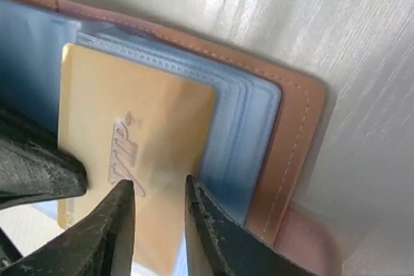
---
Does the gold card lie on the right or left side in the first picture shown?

left

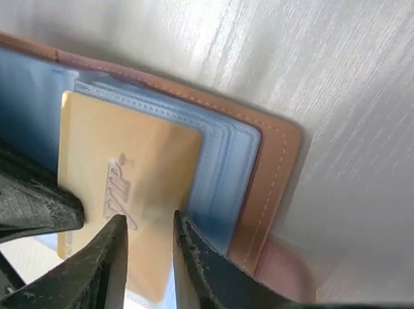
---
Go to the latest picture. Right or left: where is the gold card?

left

